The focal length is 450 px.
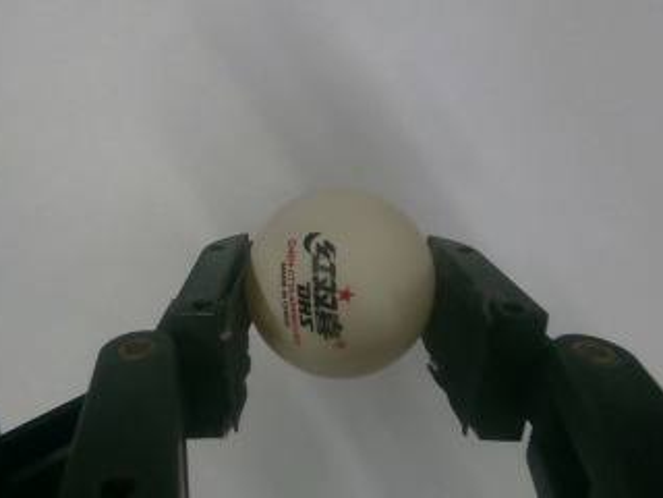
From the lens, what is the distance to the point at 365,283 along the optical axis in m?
0.080

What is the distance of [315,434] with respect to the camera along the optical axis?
19.3cm

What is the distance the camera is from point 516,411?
7.9 centimetres

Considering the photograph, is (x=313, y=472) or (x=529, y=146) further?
(x=529, y=146)

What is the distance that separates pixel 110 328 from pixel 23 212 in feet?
0.201

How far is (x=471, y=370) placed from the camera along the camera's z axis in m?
0.079

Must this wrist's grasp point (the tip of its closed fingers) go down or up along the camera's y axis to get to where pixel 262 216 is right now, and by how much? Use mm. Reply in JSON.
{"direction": "up", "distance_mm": 21}

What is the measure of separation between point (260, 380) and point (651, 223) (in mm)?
204

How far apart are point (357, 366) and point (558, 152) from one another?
192 mm

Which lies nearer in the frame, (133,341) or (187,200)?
(133,341)

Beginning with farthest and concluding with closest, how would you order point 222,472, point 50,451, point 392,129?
point 392,129 → point 222,472 → point 50,451

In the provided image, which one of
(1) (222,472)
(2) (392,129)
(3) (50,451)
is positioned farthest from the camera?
(2) (392,129)

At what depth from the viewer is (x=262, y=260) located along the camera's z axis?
8.6 centimetres

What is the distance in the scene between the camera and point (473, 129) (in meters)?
0.221

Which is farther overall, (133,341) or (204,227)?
(204,227)

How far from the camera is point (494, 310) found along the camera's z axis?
0.247ft

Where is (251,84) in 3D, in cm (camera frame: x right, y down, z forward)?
(-3.7, -7.5, 20.2)

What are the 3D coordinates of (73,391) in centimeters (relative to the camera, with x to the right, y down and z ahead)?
(-10.6, 5.8, 17.5)

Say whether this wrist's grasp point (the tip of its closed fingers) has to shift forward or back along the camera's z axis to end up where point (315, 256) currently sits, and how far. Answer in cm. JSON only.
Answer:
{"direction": "back", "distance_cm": 3.3}

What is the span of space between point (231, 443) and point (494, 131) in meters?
0.186

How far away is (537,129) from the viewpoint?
0.748ft

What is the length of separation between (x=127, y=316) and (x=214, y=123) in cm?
9.2

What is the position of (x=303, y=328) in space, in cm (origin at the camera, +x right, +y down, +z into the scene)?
(-0.5, 1.4, 8.0)

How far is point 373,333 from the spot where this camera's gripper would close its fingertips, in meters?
0.034

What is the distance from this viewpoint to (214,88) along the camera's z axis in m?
0.199

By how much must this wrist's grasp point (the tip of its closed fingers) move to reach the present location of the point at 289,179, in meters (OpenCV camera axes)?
(-0.018, -0.038, 0.089)

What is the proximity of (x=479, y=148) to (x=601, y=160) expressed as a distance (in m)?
0.064
